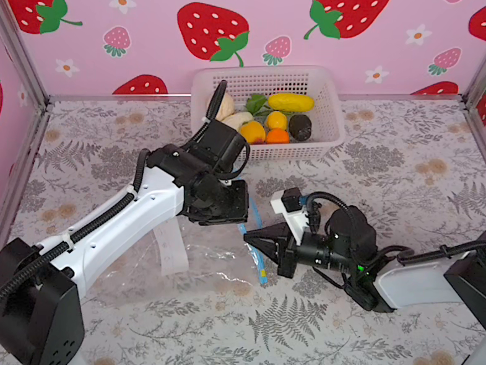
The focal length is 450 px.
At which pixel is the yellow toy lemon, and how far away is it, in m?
(276, 121), 1.136 m
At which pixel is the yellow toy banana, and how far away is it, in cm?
(285, 102), 116.8 cm
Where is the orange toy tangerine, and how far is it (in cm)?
(276, 135), 110.8 cm
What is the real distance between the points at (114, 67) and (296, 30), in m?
0.48
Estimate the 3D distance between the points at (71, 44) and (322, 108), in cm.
65.2
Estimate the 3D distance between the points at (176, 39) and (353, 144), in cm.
51.7
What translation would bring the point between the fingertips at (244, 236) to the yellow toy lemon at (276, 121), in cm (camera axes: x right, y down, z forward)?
8.8, -22.5, 30.7
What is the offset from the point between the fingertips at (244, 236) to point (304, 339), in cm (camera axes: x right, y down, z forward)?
11.4, 19.7, 1.7
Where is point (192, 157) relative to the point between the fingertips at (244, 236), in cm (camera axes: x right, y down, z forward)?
-7.6, -15.3, -21.9
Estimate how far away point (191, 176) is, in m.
0.58
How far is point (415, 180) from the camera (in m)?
1.07
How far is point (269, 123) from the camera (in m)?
1.14
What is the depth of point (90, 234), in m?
0.49
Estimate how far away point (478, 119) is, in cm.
125.4
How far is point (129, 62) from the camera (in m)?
1.18
